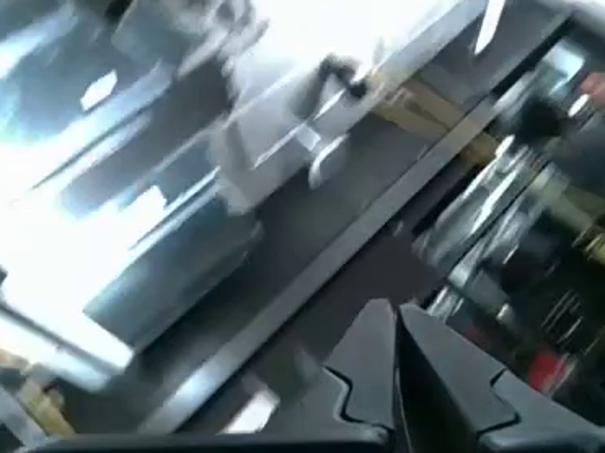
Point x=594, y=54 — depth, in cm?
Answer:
361.4 cm.
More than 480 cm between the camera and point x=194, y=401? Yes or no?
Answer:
No.
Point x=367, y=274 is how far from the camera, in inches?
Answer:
134.5 in.
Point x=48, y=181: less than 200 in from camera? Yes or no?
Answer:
Yes.
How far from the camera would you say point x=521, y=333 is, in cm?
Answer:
302.6 cm.
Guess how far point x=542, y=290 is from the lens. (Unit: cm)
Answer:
242.9 cm.
